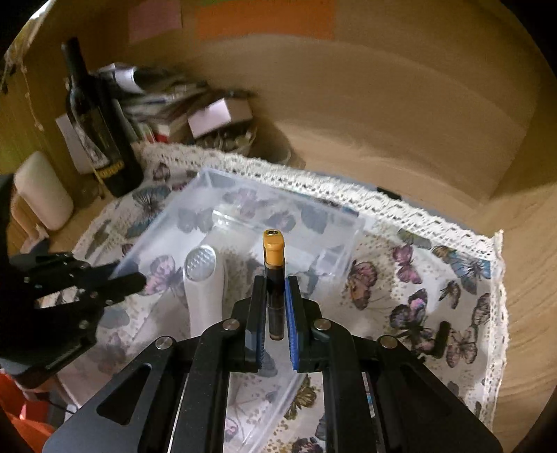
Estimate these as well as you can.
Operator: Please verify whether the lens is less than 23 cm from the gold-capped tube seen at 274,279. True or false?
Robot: True.
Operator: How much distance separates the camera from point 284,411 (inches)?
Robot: It's 5.4 in away.
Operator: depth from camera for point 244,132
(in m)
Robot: 0.300 m, roughly.
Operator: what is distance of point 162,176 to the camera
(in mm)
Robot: Depth: 300 mm.
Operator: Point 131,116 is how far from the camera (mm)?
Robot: I'd estimate 233 mm.
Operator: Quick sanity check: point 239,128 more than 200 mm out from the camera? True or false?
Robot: True.
